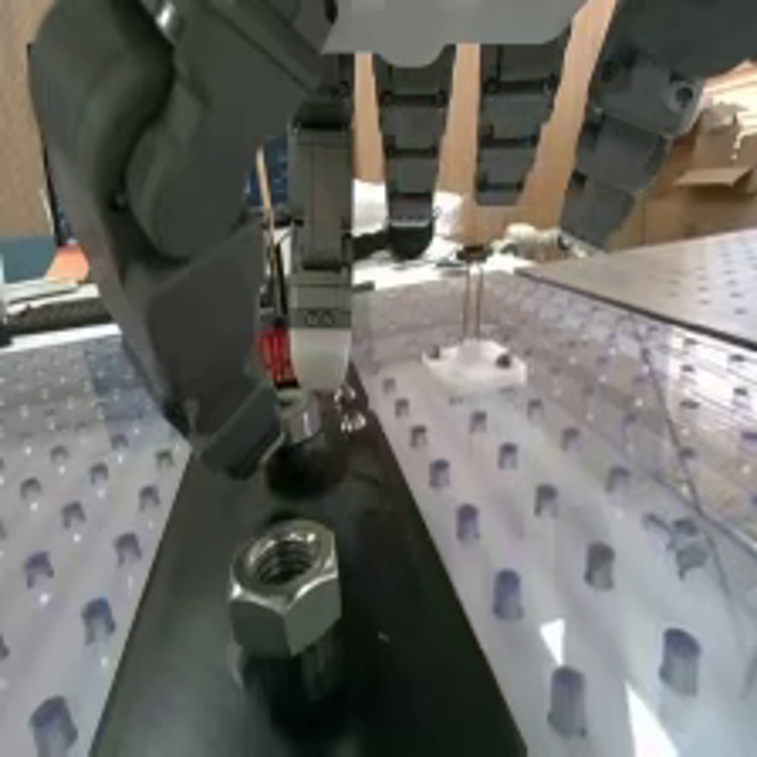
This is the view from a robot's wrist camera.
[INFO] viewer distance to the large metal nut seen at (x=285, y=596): 75 millimetres
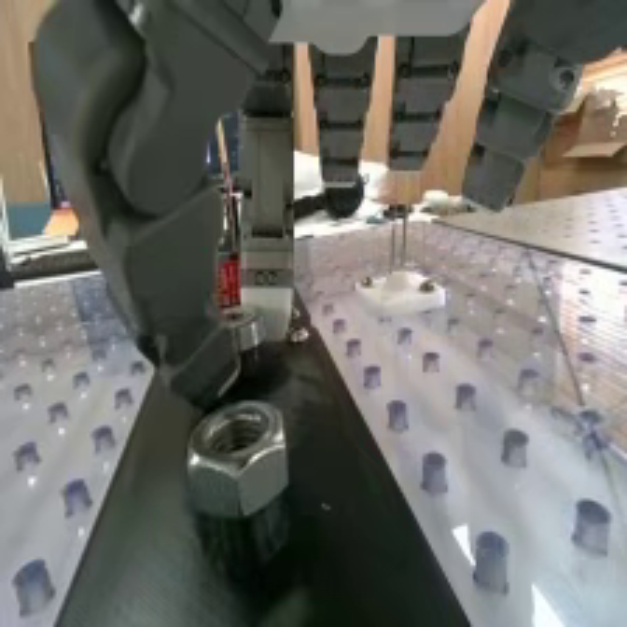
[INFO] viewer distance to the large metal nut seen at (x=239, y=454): 71 millimetres
